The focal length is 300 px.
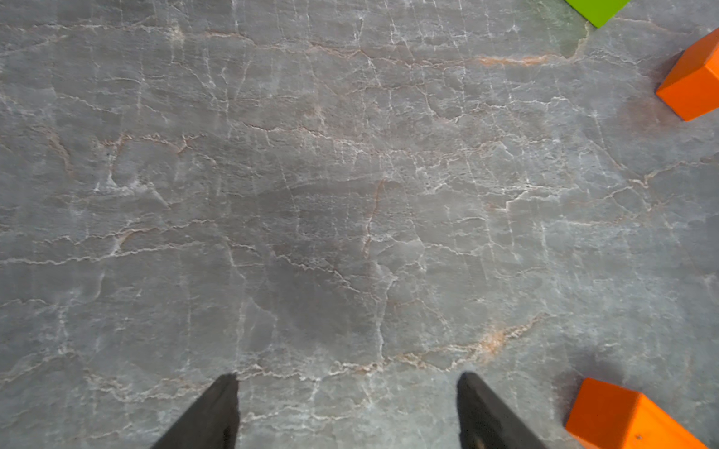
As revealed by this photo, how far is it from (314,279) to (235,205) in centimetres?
5.5

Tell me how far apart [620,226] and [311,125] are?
0.659 feet

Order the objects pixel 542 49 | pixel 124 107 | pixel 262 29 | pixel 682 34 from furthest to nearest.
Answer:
pixel 682 34 > pixel 542 49 > pixel 262 29 > pixel 124 107

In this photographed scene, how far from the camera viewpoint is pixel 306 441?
0.467ft

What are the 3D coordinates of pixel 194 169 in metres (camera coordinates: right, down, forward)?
(-0.087, -0.028, 0.156)

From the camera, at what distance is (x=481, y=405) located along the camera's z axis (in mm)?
84

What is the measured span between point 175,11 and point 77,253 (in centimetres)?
13.7

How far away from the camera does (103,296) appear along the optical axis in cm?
13.6

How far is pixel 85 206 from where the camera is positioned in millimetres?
142

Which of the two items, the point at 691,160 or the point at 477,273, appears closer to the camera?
the point at 477,273

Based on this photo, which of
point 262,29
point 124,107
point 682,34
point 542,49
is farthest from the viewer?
point 682,34

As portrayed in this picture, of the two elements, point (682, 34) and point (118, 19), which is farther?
point (682, 34)

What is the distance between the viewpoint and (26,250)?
0.13m

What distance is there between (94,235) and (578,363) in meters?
0.26

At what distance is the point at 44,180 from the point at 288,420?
0.529 feet

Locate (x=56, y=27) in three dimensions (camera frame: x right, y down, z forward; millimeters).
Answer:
(-166, -101, 155)

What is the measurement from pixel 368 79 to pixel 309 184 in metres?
0.07

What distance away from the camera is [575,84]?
220 mm

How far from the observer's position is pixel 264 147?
16.6 centimetres

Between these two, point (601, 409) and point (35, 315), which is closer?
point (35, 315)

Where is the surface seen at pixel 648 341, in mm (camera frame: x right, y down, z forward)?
(167, 64, 189)

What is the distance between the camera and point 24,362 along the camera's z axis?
125 millimetres

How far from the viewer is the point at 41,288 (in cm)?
13.2
